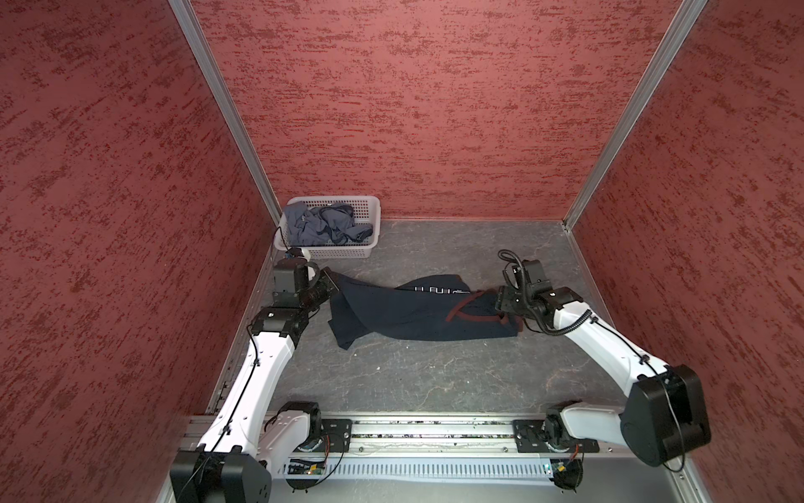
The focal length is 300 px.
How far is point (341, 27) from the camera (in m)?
0.754
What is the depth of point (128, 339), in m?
0.599
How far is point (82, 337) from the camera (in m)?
0.516
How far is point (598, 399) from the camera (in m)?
0.815
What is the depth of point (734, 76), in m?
0.644
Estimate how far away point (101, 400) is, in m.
0.549
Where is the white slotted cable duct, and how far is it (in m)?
(336, 469), 0.708 m
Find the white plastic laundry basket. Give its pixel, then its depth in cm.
(367, 209), 120.4 cm
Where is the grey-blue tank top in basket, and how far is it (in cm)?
(305, 224), 110.8 cm
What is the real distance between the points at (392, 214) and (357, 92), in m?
0.498
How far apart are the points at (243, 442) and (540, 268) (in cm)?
62.4
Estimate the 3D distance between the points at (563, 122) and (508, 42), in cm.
31.8
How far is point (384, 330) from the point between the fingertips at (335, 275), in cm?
23.9
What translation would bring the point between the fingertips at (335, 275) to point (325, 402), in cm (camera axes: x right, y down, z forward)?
-2.6, 33.6, -0.3
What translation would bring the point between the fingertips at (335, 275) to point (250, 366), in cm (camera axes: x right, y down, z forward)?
-5.0, 11.4, -33.2
